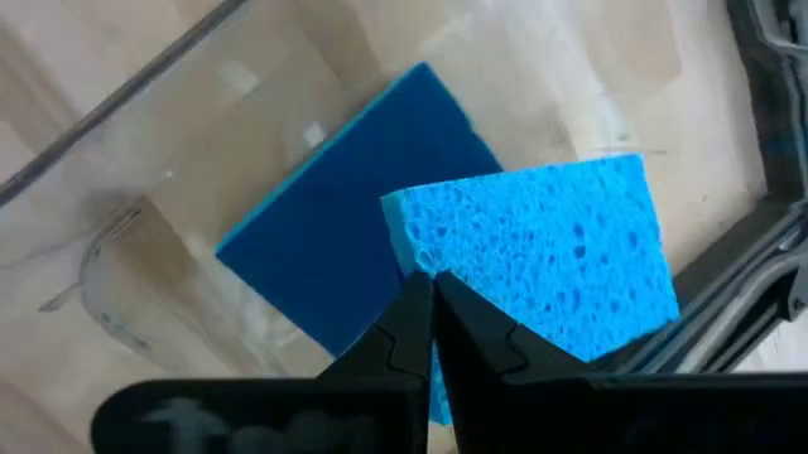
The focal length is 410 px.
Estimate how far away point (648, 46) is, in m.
0.209
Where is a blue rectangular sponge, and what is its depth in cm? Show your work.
Position in the image: (307, 250)
Endpoints: (274, 304), (463, 115)
Size in the image = √((463 - 274)² + (304 - 115)²) = 267 px
Physical size ≈ 10.2 cm
Distance from the camera = focal length · physical size / size in the image = 410 · 10.2 / 267 = 15.7 cm
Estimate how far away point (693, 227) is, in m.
0.249
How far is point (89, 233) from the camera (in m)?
0.134
